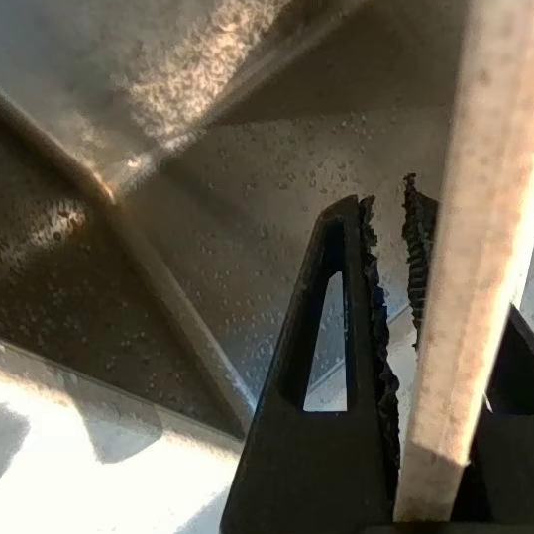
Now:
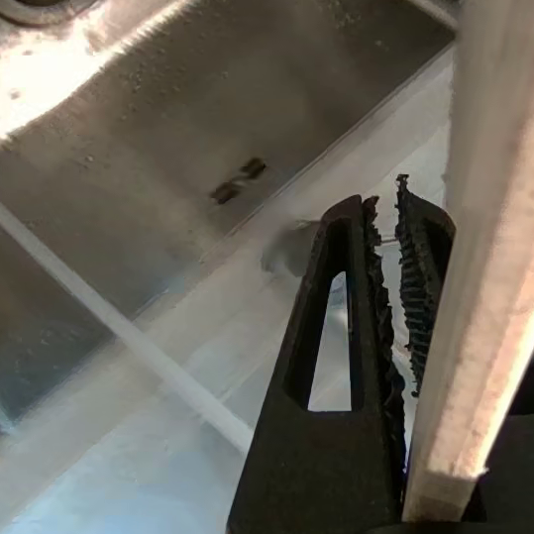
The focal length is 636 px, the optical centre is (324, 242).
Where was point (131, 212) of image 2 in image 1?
[393, 175]
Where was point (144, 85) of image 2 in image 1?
[399, 27]
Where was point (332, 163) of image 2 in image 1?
out of view
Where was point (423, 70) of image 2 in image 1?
out of view
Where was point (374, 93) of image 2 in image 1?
out of view
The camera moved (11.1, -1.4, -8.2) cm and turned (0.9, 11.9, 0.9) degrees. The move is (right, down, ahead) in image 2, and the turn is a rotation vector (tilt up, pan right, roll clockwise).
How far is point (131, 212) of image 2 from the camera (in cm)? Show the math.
Same point in image 1: (393, 175)
Lens distortion: small
Without the rotation = (393, 175) rotated by (-0.9, -11.9, -0.9) degrees = (259, 185)
Parallax in x = 259 - 131 = 128 px
Pixels from centre = 259 - 324 = -65 px
Depth = (focal length * move right - pixels from centre * move ahead) / parallax = (636 * 11.1 - (-65) * (-8.2)) / 128 = (7059.6 - 533) / 128 = 6526.6 / 128 = 51.0 cm
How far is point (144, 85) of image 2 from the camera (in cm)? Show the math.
Same point in image 1: (399, 27)
Lens distortion: small
Without the rotation = (399, 27) rotated by (-0.9, -11.9, -0.9) degrees = (263, 38)
Parallax in x = 263 - 144 = 119 px
Pixels from centre = 263 - 324 = -61 px
Depth = (focal length * move right - pixels from centre * move ahead) / parallax = (636 * 11.1 - (-61) * (-8.2)) / 119 = (7059.6 - 500.2) / 119 = 6559.4 / 119 = 55.1 cm
